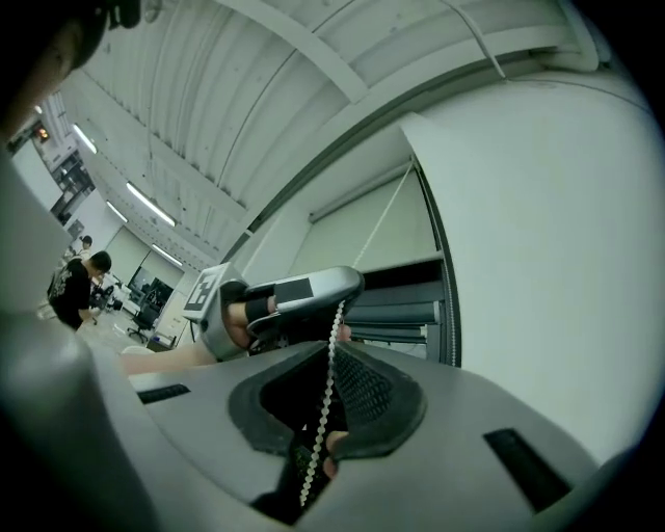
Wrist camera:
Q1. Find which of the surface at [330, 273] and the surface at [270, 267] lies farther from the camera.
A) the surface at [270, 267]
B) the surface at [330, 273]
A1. A

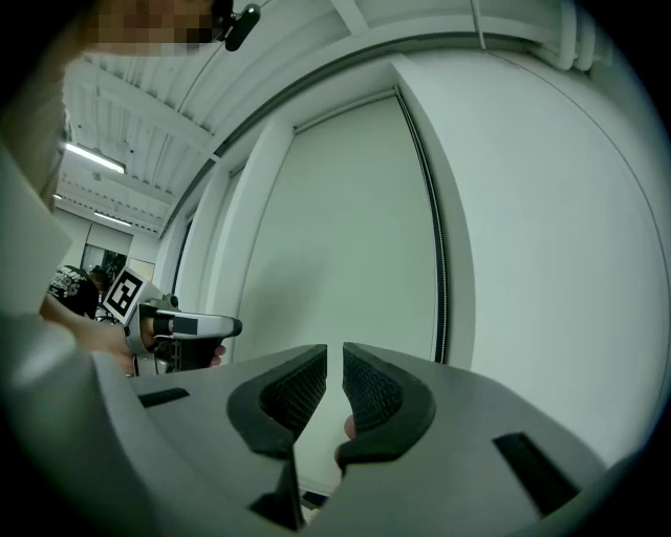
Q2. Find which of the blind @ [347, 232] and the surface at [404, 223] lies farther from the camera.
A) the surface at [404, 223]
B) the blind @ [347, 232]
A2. B

